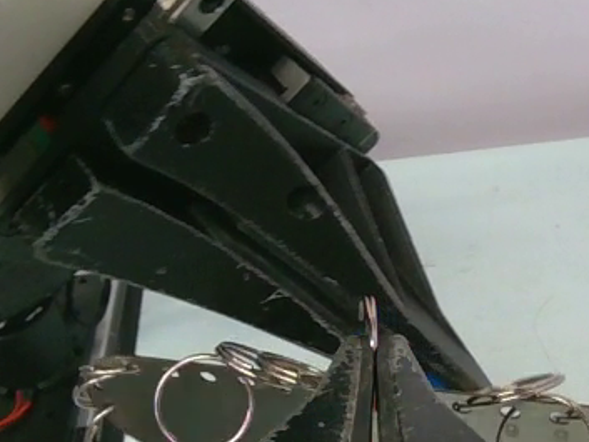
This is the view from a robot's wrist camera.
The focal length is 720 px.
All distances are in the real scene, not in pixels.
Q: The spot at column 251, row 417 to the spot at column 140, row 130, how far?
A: 6.8 cm
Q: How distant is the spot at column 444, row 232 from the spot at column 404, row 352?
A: 51.2 cm
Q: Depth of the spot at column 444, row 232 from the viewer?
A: 62.6 cm
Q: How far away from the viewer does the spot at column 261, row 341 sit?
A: 54.3 cm
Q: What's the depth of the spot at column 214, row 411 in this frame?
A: 16.4 cm
